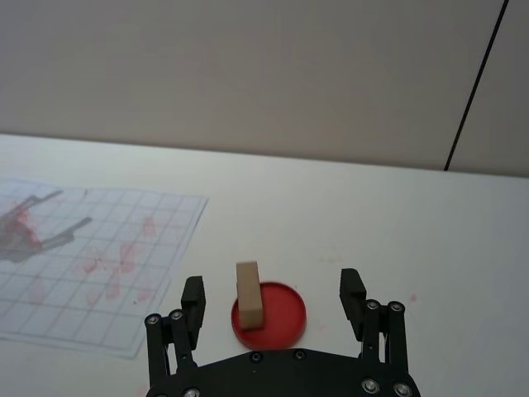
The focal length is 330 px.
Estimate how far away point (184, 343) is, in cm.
13.5
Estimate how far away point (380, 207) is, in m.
0.393
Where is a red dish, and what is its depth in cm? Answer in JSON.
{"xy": [285, 318], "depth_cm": 27.6}
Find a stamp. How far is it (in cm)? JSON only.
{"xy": [249, 294], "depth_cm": 26.0}
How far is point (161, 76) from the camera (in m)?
0.429
